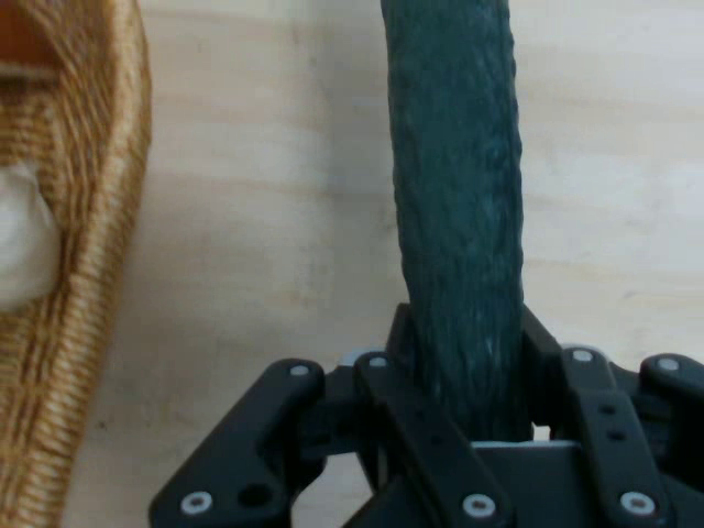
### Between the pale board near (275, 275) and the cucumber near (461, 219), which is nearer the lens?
the cucumber

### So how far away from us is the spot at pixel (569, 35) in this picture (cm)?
approximately 29.7 cm

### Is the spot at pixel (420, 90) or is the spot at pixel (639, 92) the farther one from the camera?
the spot at pixel (639, 92)

